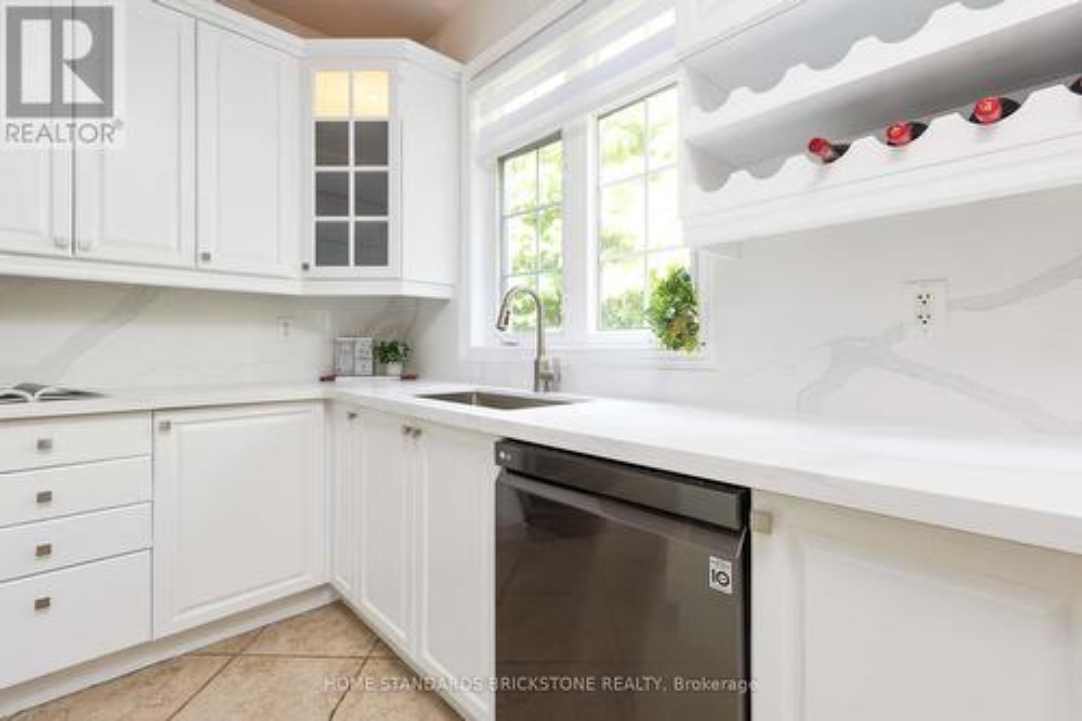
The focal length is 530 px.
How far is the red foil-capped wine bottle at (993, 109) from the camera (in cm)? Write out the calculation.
Opposite edges: (967, 116), (1020, 102)
Real size ≈ 8.5 cm
Apparent size = √((1020 − 967)² + (116 − 102)²) = 55 px
Distance = focal length × real size / apparent size = 530 × 8.5 / 55 = 81.9 cm
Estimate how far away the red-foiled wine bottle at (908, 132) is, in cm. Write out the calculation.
Opposite edges: (883, 135), (928, 127)
Real size ≈ 7.9 cm
Apparent size = √((928 − 883)² + (135 − 127)²) = 46 px
Distance = focal length × real size / apparent size = 530 × 7.9 / 46 = 91.0 cm
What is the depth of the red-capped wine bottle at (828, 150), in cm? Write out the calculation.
Opposite edges: (807, 142), (847, 151)
Real size ≈ 7.7 cm
Apparent size = √((847 − 807)² + (151 − 142)²) = 41 px
Distance = focal length × real size / apparent size = 530 × 7.7 / 41 = 99.5 cm
